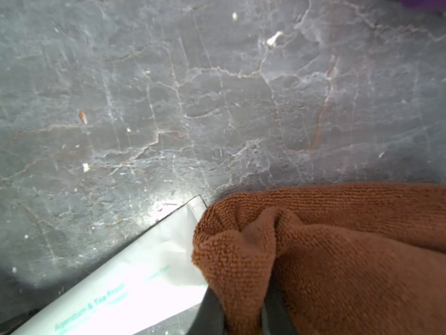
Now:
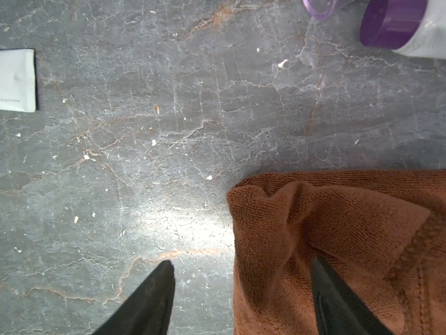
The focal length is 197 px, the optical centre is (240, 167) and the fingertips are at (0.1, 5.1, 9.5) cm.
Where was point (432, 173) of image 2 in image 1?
out of view
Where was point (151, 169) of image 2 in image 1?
[88, 205]
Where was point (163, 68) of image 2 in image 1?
[83, 49]
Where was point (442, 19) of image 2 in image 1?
out of view
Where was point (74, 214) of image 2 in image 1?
out of view
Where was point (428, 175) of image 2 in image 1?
out of view
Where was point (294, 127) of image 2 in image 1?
[294, 137]
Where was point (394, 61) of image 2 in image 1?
[441, 32]
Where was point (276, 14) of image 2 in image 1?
out of view
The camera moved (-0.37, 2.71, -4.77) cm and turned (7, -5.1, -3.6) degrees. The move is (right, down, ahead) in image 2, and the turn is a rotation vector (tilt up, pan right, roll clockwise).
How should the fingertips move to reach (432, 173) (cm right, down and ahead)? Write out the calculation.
Same point in image 1: out of view, so can't triangulate
Depth by eye ≈ 11.9 cm
Right of the camera = (x − centre x) × depth ÷ focal length = (432 − 240) × 11.9 ÷ 197 = 11.6 cm
Down from the camera = (y − centre y) × depth ÷ focal length = (173 − 167) × 11.9 ÷ 197 = 0.4 cm
Offset = (right, down, depth) − fingertips = (11.6, 0.4, 11.9) − (0.1, 5.1, 9.5) = (11.5, -4.7, 2.4) cm
Is that point where the fingertips would close? no
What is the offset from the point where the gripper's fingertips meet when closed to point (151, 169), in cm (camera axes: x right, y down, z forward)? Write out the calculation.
Same point in image 1: (88, 205)
Lens distortion: small
Corrected for the turn = (88, 205) rotated by (-7, 5.1, 3.6) degrees = (108, 219)
Parallax in y = 219 − 169 = 50 px
Pixels from centre = 219 − 167 = 52 px
Depth = (focal length × move down − pixels from centre × move ahead) ÷ parallax = (197 × 2.71 − 52 × (-4.77)) ÷ 50 = (533.87 − (-248.04)) ÷ 50 = 781.91 ÷ 50 = 15.6 cm
Right of the camera = (x − centre x) × depth ÷ focal length = (151 − 240) × 15.6 ÷ 197 = -7.0 cm
Down from the camera = (y − centre y) × depth ÷ focal length = (169 − 167) × 15.6 ÷ 197 = 0.2 cm
Offset = (right, down, depth) − fingertips = (-7.0, 0.2, 15.6) − (0.1, 5.1, 9.5) = (-7.1, -4.9, 6.1) cm
Is that point where the fingertips would close? no
